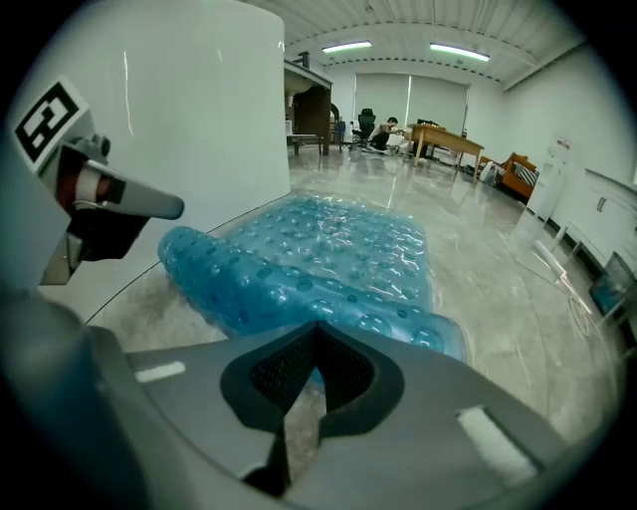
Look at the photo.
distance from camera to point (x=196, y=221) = 28.4 centimetres
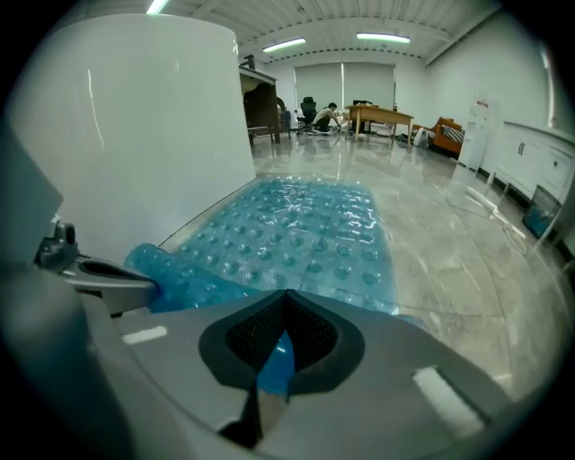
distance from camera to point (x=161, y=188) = 24.3 centimetres
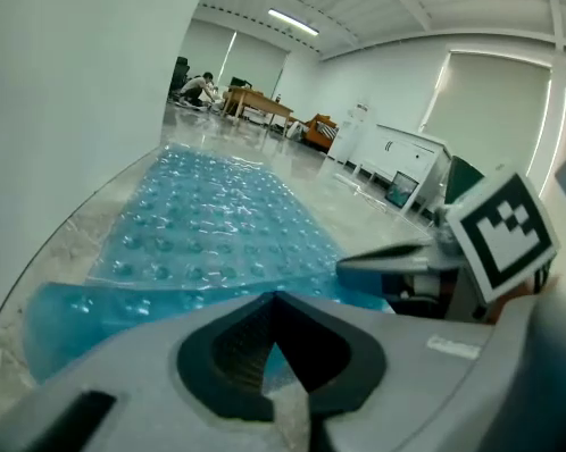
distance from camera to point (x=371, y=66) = 253.7 centimetres
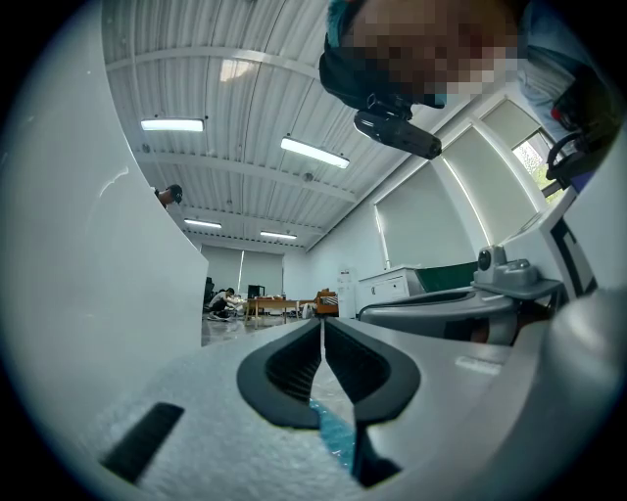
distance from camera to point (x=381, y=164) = 281.2 centimetres
